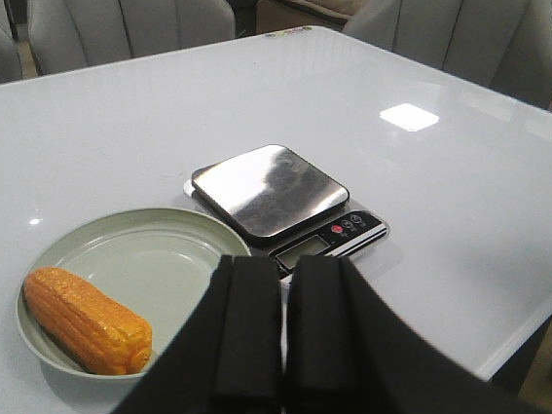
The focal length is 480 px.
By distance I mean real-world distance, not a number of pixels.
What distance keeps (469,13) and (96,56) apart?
89.2 centimetres

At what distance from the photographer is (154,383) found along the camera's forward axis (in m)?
0.071

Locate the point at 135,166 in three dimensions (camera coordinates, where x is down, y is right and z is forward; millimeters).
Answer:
(-53, -181, 618)

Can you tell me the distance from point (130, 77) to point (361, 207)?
20.76 inches

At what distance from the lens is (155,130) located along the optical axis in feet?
2.291

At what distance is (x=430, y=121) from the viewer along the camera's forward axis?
0.762m

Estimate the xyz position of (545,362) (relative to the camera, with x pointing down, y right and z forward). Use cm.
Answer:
(40.3, 70.0, 126.0)

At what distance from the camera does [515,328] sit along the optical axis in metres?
0.435

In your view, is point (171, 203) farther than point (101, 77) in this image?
No

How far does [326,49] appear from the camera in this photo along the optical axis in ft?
3.339

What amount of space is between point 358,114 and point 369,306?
0.709 meters

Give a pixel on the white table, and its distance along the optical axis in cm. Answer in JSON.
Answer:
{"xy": [480, 192], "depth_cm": 60.5}

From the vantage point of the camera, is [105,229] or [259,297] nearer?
[259,297]

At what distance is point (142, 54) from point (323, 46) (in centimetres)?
48.8

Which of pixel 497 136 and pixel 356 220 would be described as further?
pixel 497 136

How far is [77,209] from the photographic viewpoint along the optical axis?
1.782 ft

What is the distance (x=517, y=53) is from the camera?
1054 millimetres

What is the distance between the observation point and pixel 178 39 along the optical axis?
1225 mm
